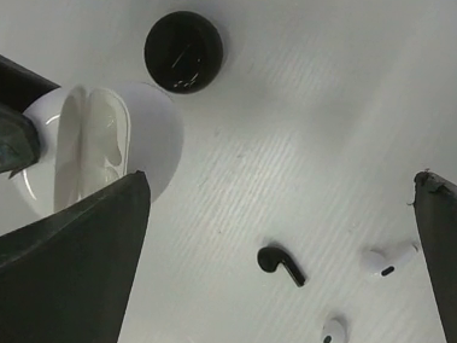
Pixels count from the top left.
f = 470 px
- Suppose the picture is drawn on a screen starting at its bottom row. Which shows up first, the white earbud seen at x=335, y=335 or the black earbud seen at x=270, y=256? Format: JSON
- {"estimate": "the white earbud"}
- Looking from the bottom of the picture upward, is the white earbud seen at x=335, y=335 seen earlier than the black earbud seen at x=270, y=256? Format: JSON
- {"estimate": "yes"}
